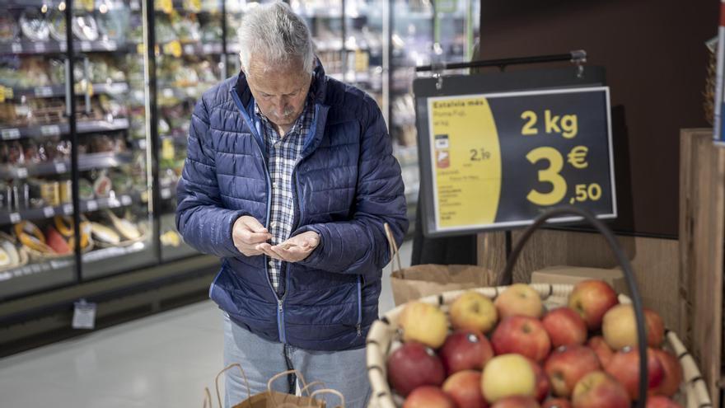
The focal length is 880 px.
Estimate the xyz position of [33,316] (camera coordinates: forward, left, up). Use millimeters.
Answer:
(4953, 1850, -630)

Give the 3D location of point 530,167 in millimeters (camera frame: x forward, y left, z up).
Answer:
(1882, -360, 77)

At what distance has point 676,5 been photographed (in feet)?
7.20

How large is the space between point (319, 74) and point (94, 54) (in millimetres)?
3879

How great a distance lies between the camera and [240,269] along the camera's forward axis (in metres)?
2.40

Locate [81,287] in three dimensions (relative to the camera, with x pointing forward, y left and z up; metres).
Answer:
(5.39, 1.72, -0.51)

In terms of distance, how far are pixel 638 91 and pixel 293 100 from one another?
886mm

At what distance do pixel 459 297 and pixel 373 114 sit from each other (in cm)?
82

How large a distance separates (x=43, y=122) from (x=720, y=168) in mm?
4461

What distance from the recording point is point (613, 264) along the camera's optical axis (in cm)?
229

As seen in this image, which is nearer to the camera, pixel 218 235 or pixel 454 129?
pixel 454 129

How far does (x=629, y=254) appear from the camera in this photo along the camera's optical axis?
7.38 feet

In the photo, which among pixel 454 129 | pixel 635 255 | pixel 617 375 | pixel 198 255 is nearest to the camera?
pixel 617 375

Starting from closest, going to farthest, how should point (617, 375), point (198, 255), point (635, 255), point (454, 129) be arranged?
1. point (617, 375)
2. point (454, 129)
3. point (635, 255)
4. point (198, 255)

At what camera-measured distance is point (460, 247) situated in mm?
3459

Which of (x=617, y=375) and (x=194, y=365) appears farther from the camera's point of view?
(x=194, y=365)

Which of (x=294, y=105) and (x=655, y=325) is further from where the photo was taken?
(x=294, y=105)

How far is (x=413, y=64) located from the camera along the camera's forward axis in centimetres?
847

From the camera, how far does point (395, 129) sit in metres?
8.45

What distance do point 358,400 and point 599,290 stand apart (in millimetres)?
935

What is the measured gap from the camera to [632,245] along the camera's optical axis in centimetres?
224

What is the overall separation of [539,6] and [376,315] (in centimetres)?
95

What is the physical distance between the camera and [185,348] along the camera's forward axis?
16.4ft
